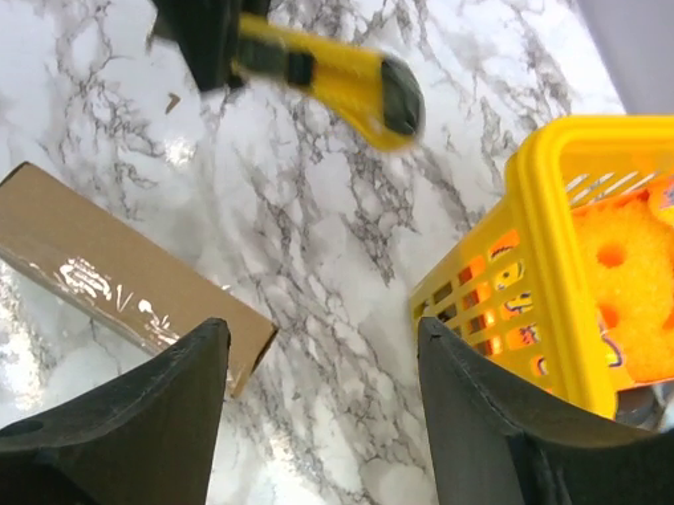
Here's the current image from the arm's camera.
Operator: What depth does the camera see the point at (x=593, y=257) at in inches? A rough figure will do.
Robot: 11 inches.
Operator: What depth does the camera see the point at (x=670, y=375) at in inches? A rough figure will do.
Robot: 10 inches.
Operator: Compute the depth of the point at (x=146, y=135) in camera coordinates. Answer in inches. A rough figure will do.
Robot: 17 inches.
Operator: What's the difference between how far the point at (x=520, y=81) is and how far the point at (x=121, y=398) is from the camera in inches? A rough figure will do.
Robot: 17 inches.
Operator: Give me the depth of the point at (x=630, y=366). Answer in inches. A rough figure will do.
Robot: 10 inches.
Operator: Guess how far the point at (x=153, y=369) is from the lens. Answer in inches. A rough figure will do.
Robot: 4 inches.
